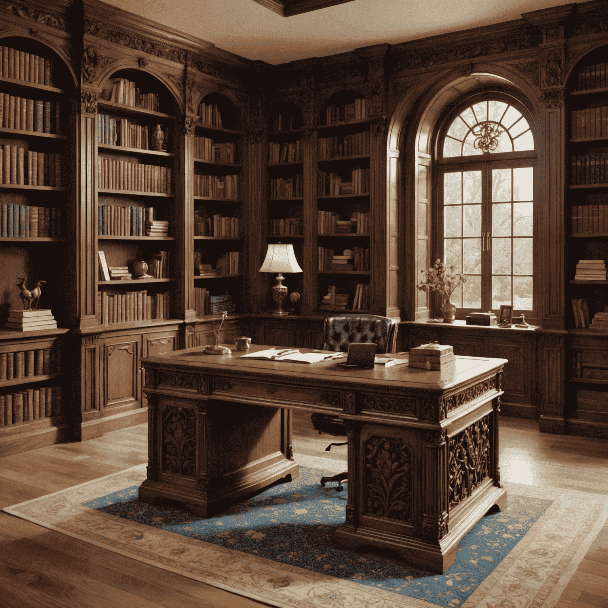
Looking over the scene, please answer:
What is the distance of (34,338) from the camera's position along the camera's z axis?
495 cm

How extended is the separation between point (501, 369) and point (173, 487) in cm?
198

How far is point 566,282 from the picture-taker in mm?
5406

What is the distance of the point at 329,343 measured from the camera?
4.48 metres

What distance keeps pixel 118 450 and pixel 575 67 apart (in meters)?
4.81

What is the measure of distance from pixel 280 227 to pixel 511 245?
236 cm

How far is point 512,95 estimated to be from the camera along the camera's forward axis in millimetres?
6129

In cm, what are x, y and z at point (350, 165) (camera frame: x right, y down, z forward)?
(48, -144, 666)

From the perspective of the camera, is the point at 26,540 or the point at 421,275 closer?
the point at 26,540

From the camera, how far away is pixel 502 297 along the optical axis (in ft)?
20.7

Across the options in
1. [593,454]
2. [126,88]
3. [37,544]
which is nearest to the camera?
[37,544]

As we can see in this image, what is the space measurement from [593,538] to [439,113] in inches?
178

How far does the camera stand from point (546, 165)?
5.45 m

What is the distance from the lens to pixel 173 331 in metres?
6.02

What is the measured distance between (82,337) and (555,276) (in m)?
3.94

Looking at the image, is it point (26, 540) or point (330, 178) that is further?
point (330, 178)

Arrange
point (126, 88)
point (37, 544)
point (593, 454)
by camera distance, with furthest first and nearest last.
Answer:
1. point (126, 88)
2. point (593, 454)
3. point (37, 544)

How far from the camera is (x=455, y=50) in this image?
230 inches

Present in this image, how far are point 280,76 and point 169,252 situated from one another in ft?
7.28

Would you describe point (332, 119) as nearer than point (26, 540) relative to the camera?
No

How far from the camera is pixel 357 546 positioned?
3070 mm

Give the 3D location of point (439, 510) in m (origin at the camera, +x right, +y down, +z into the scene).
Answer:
(0.61, 0.93, 2.90)

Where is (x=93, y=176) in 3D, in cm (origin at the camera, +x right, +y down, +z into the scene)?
(-172, -104, 524)
